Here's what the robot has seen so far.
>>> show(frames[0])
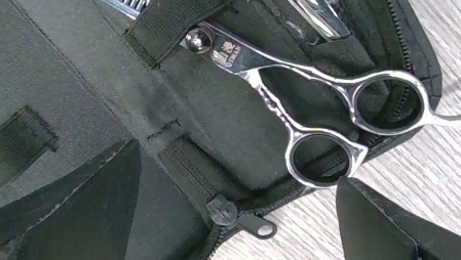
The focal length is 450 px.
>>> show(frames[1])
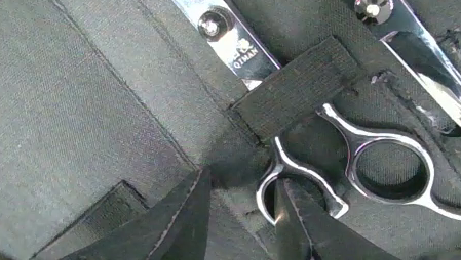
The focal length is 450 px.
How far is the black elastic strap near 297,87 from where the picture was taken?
13.0 cm
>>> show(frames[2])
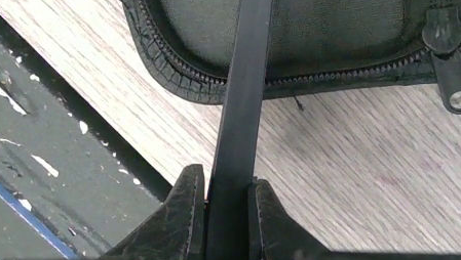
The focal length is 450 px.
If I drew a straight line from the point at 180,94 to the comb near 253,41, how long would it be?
4.5 cm
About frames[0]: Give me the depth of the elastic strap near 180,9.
14.6 cm
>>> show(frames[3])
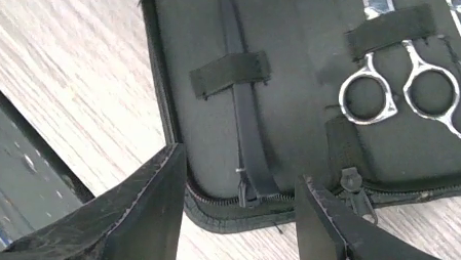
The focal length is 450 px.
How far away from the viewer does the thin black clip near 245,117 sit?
24.1 cm
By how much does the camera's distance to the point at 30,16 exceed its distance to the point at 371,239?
20.1 cm
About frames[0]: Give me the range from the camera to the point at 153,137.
17.1 cm
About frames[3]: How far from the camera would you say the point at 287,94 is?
23.9 cm
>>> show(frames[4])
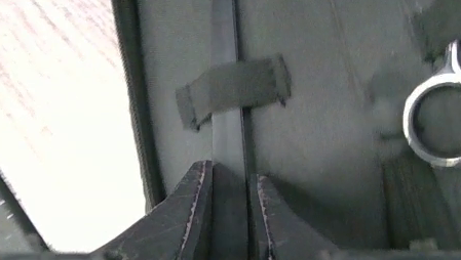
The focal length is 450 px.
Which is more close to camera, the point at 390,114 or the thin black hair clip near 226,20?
The point at 390,114
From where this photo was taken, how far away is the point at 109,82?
20.0 cm
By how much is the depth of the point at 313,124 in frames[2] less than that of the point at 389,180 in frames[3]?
6.6 cm
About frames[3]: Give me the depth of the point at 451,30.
21.2 cm
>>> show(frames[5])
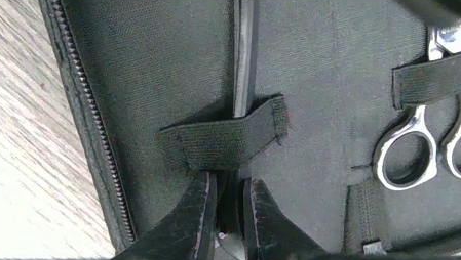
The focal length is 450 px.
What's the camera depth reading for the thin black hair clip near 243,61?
13.7 cm
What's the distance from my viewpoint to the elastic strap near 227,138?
13.9 cm
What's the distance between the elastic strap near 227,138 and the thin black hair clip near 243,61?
2.5 cm
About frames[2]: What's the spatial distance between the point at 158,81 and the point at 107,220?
7.4 cm
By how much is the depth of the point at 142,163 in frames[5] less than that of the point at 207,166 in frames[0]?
3.1 cm
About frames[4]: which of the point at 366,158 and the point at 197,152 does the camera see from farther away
The point at 197,152
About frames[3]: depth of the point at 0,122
29.5 cm
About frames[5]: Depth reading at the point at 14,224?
14.3 cm
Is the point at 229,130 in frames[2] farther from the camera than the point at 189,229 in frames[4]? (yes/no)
Yes
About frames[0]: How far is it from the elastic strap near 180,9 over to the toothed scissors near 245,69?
3.0 cm
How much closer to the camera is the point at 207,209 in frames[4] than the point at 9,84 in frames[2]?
8.0 cm
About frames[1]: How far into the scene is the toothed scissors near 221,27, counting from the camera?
12.8 cm
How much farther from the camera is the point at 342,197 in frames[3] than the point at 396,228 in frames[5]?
4.5 cm
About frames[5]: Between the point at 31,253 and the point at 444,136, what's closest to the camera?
The point at 31,253
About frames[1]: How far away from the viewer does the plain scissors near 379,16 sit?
11.9 cm
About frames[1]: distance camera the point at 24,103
14.5 cm
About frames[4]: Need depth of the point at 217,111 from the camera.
15.9 cm
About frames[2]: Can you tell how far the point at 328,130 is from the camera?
15.7 cm
